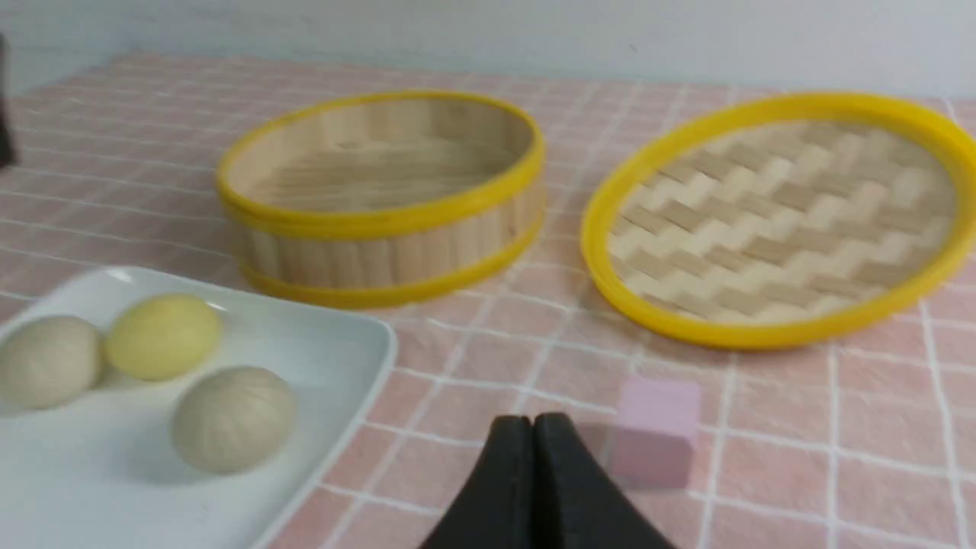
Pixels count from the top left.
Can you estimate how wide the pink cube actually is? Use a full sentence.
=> To grasp the pink cube, the gripper must open about 0.033 m.
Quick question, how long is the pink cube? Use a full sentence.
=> Physically, the pink cube is about 0.047 m in length.
